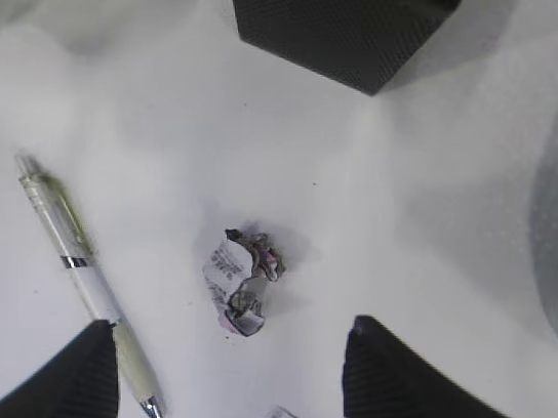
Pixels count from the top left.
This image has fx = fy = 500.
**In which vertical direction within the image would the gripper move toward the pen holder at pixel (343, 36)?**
up

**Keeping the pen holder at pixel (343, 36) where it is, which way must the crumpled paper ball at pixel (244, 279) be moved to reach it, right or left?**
right

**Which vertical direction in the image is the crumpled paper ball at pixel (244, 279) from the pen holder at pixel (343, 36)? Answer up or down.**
down

